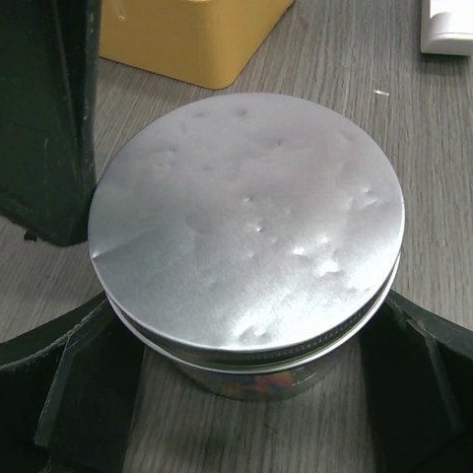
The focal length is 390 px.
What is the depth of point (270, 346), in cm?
8.0
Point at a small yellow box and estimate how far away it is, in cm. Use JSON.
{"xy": [196, 41], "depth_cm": 19.5}
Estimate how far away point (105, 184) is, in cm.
10.3
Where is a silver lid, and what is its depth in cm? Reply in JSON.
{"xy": [246, 224], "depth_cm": 9.4}
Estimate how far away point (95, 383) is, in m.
0.089
